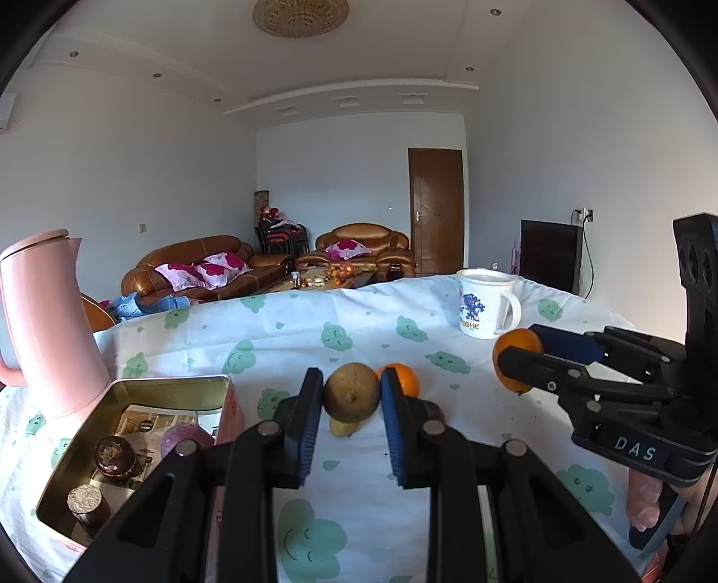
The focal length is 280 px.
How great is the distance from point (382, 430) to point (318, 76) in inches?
154.12

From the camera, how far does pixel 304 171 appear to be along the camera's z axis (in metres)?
4.094

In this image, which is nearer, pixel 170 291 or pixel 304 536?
pixel 304 536

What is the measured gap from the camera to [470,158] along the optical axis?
3461mm

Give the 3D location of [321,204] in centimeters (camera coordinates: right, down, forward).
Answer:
(-49.3, -166.3, 421.2)

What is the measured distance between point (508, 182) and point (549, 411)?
3.009 m

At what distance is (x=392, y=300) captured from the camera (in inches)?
18.32

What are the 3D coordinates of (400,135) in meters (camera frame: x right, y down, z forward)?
(0.789, -2.735, 3.716)

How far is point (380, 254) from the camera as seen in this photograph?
3553mm

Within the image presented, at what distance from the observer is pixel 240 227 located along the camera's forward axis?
3861 mm

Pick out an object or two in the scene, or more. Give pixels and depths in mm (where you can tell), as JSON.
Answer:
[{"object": "dark fruit", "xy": [433, 411]}, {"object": "purple fruit", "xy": [179, 437]}, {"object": "table", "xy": [313, 515], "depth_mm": 146}, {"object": "pink kettle", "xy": [43, 323]}, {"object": "orange", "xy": [512, 340], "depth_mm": 144}, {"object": "round brown fruit", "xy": [351, 393], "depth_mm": 107}]

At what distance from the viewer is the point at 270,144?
4027mm

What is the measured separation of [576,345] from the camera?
130mm

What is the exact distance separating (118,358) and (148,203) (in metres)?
2.815

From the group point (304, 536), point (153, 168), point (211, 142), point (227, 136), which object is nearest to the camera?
point (304, 536)

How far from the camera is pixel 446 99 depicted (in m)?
2.995

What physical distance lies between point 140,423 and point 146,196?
3.002 meters

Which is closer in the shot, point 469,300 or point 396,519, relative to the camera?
point 396,519
